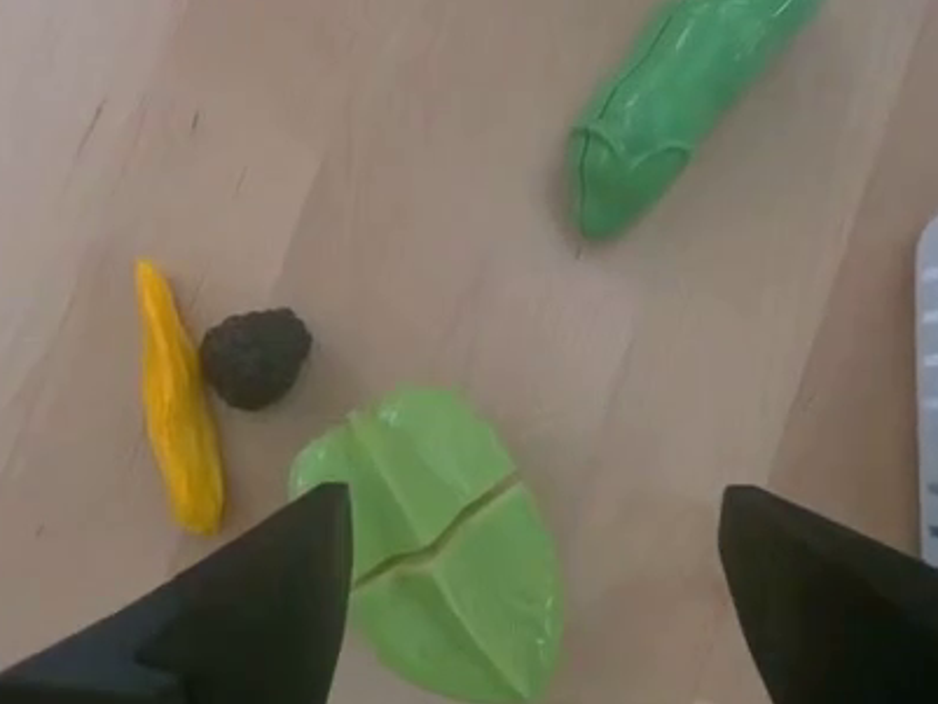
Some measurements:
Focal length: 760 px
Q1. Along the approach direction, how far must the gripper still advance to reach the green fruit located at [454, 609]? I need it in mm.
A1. The green fruit located at [454, 609]: 37 mm.

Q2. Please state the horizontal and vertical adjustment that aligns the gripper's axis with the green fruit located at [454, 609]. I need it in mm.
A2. Go 9 mm to the left and 41 mm down.

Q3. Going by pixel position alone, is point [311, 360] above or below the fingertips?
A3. In the picture, point [311, 360] is above the fingertips.

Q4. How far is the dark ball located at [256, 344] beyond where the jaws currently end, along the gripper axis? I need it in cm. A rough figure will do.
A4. 7 cm or so.

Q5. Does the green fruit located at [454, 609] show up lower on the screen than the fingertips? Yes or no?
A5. Yes.

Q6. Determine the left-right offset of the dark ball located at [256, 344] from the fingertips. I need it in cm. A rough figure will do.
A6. 6 cm to the left or so.

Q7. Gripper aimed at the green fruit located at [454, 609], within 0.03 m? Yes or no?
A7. no

